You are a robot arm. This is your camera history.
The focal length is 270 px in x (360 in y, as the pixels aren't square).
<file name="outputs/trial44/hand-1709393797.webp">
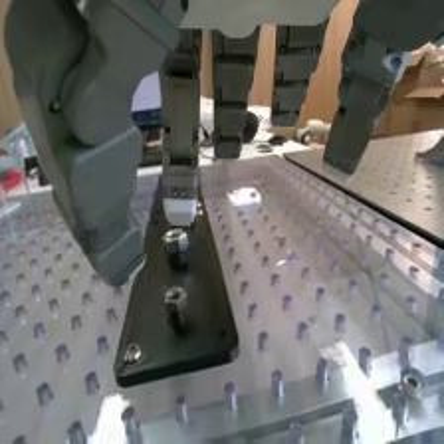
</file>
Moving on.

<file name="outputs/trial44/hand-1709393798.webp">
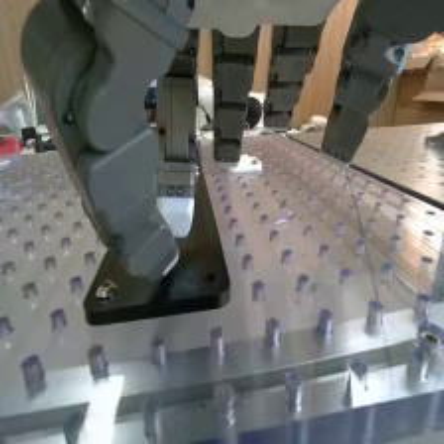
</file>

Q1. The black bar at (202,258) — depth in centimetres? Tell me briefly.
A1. The depth of the black bar at (202,258) is 15.4 centimeters.

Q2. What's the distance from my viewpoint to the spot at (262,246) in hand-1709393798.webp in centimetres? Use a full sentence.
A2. The depth at the spot at (262,246) in hand-1709393798.webp is 18.0 centimeters.

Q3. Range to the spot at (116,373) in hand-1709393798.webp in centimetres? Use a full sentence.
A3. Looking through the camera, the spot at (116,373) in hand-1709393798.webp is about 10.6 centimeters away.

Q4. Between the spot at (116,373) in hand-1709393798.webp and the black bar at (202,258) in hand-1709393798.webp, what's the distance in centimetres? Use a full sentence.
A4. A string stretched from the spot at (116,373) in hand-1709393798.webp to the black bar at (202,258) in hand-1709393798.webp would measure 6.4 centimeters.

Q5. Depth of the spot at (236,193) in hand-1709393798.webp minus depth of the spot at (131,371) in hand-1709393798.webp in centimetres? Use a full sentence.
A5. The offset in depth of the spot at (236,193) in hand-1709393798.webp relative to the spot at (131,371) in hand-1709393798.webp is 16.2 centimeters.

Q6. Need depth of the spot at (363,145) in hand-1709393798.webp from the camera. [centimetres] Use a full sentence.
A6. Along the camera's viewing axis, the spot at (363,145) in hand-1709393798.webp is 44.3 centimeters out.

